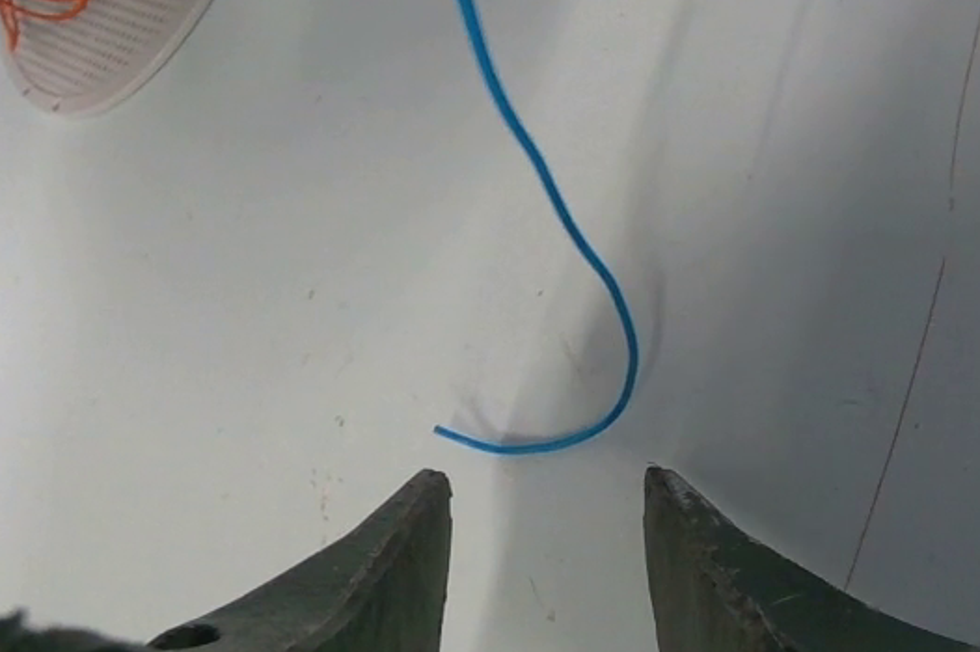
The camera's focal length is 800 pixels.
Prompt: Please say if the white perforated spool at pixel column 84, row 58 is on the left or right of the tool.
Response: left

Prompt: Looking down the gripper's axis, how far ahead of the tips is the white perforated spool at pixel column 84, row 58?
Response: about 21.4 centimeters

